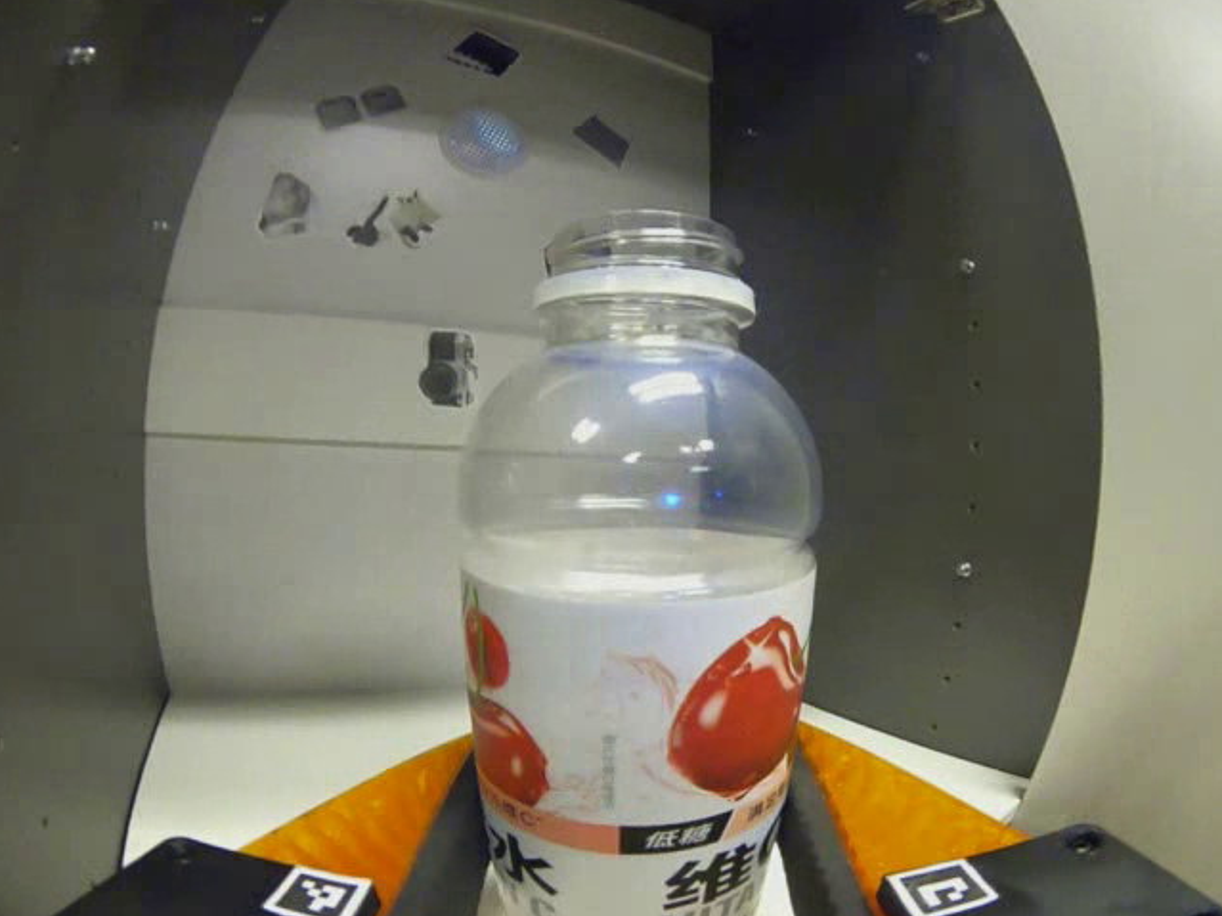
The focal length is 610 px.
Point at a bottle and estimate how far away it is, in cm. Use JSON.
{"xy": [643, 454], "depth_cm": 9.2}
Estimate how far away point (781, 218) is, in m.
0.371
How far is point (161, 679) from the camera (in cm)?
24.4
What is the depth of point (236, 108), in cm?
27.1
